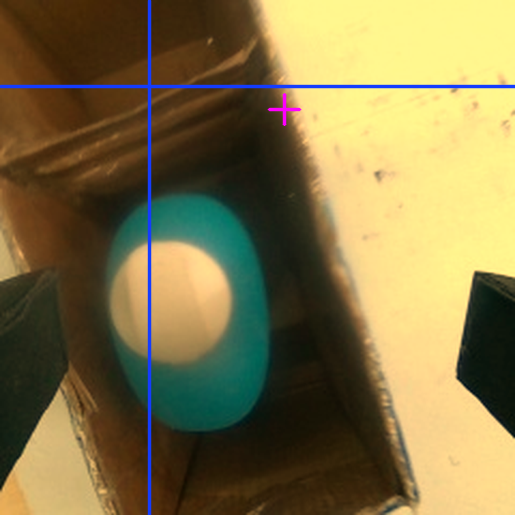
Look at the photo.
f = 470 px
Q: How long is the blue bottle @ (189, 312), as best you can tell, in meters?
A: 0.079 metres
